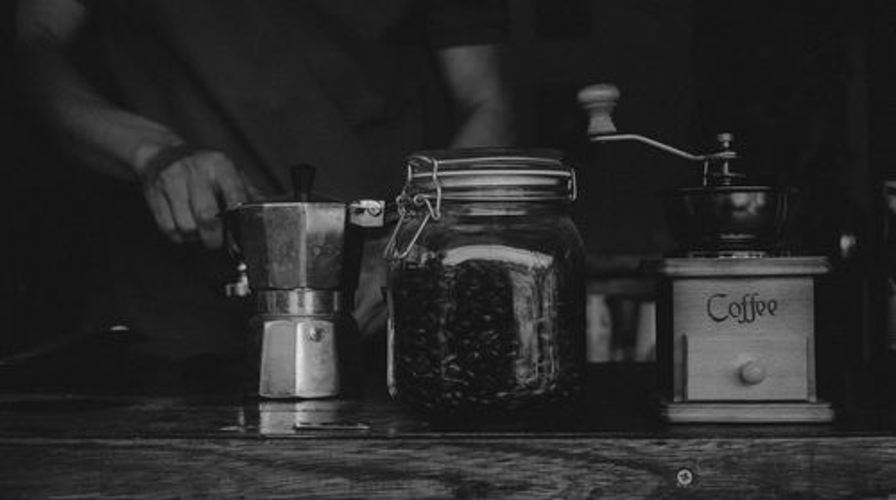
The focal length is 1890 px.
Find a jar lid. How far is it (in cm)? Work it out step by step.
Position in the image: (490, 174)
Opposite edges: (407, 174), (574, 176)
Size in the image = sqrt((574 - 407)^2 + (176 - 174)^2) = 167 px
True size ≈ 10.4 cm
Distance from the camera = focal length * true size / size in the image = 1890 * 10.4 / 167 = 117.7 cm
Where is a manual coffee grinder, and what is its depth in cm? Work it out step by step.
Position in the image: (730, 296)
Opposite edges: (615, 88), (769, 422)
Size in the image = sqrt((769 - 615)^2 + (422 - 88)^2) = 368 px
True size ≈ 23.1 cm
Distance from the camera = focal length * true size / size in the image = 1890 * 23.1 / 368 = 118.6 cm
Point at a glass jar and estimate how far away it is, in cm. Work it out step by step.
Position in the image: (486, 285)
Opposite edges: (482, 414), (490, 149)
Size in the image = sqrt((490 - 482)^2 + (414 - 149)^2) = 265 px
True size ≈ 16.5 cm
Distance from the camera = focal length * true size / size in the image = 1890 * 16.5 / 265 = 117.7 cm
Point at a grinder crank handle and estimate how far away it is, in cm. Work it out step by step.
Position in the image: (608, 129)
Opposite edges: (579, 103), (733, 158)
Size in the image = sqrt((733 - 579)^2 + (158 - 103)^2) = 164 px
True size ≈ 10.6 cm
Distance from the camera = focal length * true size / size in the image = 1890 * 10.6 / 164 = 122.2 cm
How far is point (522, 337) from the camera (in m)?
1.163
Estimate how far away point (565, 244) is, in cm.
119.5
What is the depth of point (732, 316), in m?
1.193
